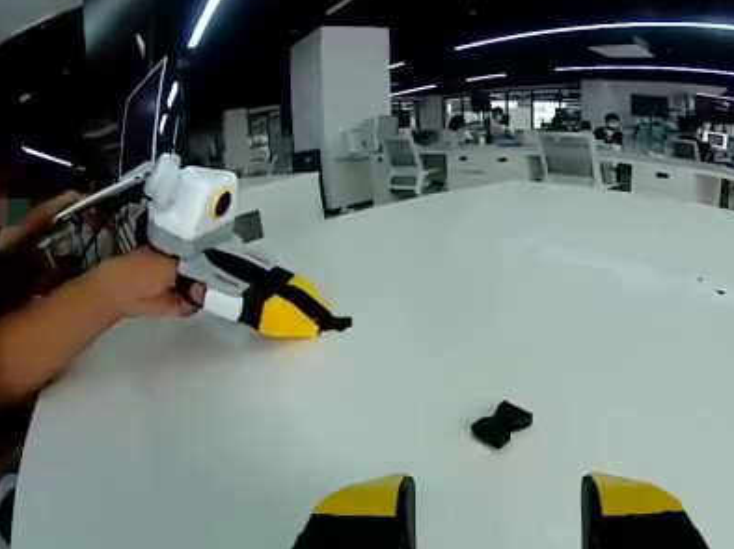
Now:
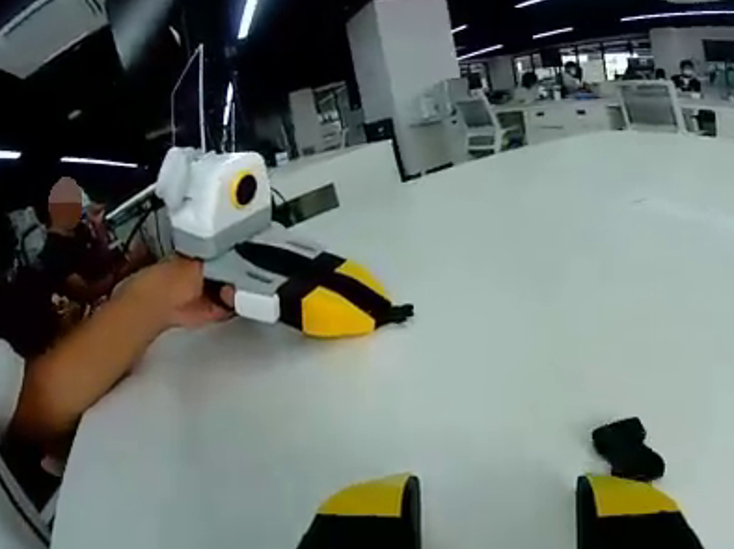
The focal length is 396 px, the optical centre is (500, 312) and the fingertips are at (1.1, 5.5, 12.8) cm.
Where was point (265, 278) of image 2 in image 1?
[231, 281]
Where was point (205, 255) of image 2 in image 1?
[183, 255]
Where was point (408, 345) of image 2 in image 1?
[346, 352]
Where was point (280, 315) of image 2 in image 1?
[241, 315]
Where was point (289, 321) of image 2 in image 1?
[248, 320]
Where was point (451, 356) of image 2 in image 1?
[381, 360]
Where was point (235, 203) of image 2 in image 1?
[213, 213]
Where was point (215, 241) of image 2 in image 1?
[194, 243]
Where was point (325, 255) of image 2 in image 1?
[277, 269]
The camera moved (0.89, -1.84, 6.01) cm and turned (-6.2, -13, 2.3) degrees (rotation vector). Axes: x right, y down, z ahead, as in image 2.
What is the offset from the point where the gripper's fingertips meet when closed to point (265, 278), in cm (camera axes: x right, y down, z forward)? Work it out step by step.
Same point in image 1: (231, 281)
Lens distortion: too large to triangulate
Depth ≈ 22.2 cm
Right of the camera ≈ -15.1 cm
Down from the camera ≈ -2.2 cm
From the fingertips = (right, down, depth) − fingertips = (-15.1, -2.2, 22.2) − (1.1, 5.5, 12.8) = (-16.2, -7.7, 9.4) cm
Between the fingers? no
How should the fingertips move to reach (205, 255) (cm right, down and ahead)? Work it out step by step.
Same point in image 1: (183, 255)
Lens distortion: too large to triangulate
Depth ≈ 20.1 cm
Right of the camera ≈ -19.0 cm
Down from the camera ≈ -3.6 cm
From the fingertips = (right, down, depth) − fingertips = (-19.0, -3.6, 20.1) − (1.1, 5.5, 12.8) = (-20.1, -9.1, 7.3) cm
Between the fingers? no
